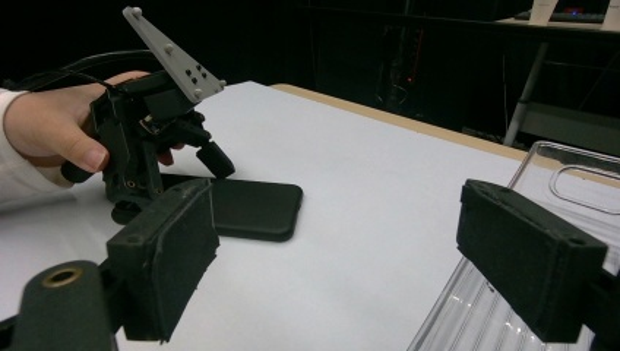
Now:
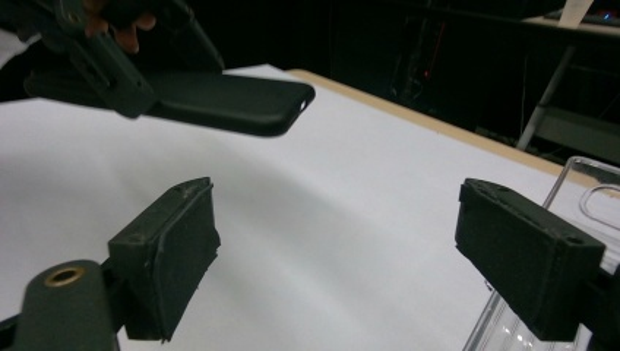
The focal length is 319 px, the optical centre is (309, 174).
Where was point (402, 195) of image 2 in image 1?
[385, 192]
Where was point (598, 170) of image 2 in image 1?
[562, 152]
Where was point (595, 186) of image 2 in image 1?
[561, 167]
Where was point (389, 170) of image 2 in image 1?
[372, 170]
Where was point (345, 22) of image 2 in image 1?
[327, 36]
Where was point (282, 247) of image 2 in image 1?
[271, 249]
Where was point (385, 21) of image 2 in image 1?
[365, 32]
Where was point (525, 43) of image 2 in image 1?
[501, 43]
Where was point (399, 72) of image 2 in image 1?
[384, 80]
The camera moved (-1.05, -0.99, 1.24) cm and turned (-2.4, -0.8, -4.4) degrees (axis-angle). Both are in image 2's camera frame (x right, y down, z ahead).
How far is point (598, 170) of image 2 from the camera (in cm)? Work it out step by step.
Same point in image 1: (562, 152)
Lens distortion: small
With the camera's turn undone = (562, 152) rotated by (2.4, 0.8, 4.4) degrees = (571, 158)
Parallax in x = 571 - 598 = -27 px
Pixels from centre = 571 - 309 = 262 px
Depth = (focal length * move right - pixels from centre * move ahead) / parallax = (319 * (-1.05) - 262 * 1.24) / (-27) = (-334.95 - 324.88) / (-27) = -659.83 / (-27) = 24.4 cm
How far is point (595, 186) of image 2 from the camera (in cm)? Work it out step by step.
Same point in image 1: (561, 167)
Lens distortion: small
With the camera's turn undone = (561, 167) rotated by (2.4, 0.8, 4.4) degrees = (569, 173)
Parallax in x = 569 - 595 = -26 px
Pixels from centre = 569 - 309 = 260 px
Depth = (focal length * move right - pixels from centre * move ahead) / parallax = (319 * (-1.05) - 260 * 1.24) / (-26) = (-334.95 - 322.4) / (-26) = -657.35 / (-26) = 25.3 cm
